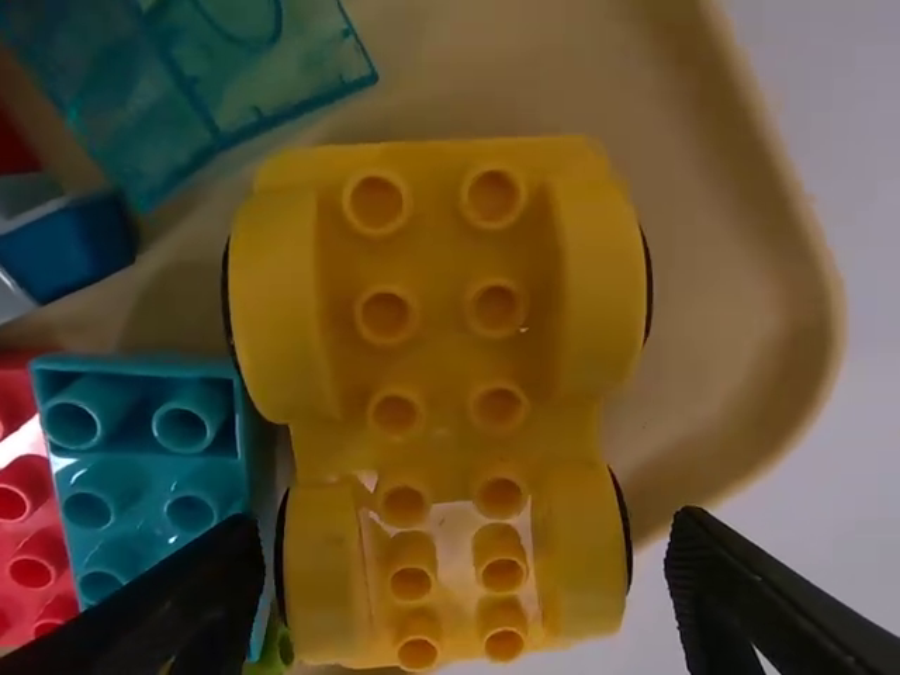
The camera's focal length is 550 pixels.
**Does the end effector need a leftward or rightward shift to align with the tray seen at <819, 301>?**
right

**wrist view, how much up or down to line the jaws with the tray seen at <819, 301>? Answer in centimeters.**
up by 3.5cm

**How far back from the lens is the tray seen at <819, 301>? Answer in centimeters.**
10.1cm

